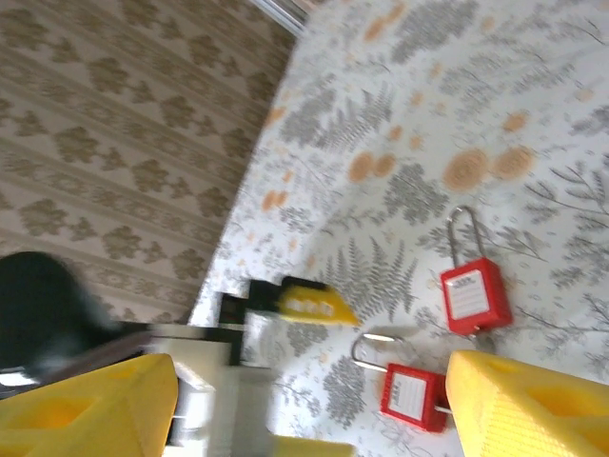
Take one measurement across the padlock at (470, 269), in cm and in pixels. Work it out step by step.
True size ~ 3.9 cm
Edge pixels: (440, 277), (494, 263)
Apparent size = sqrt((494 - 440)**2 + (277 - 263)**2) = 56 px
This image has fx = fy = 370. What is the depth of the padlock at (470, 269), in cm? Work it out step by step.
Depth = focal length * true size / apparent size = 370 * 3.9 / 56 = 25.8 cm
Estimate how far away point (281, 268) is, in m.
0.516
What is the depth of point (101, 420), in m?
0.063
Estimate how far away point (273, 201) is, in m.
0.609
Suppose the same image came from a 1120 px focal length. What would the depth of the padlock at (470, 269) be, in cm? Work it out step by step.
Depth = focal length * true size / apparent size = 1120 * 3.9 / 56 = 78.0 cm
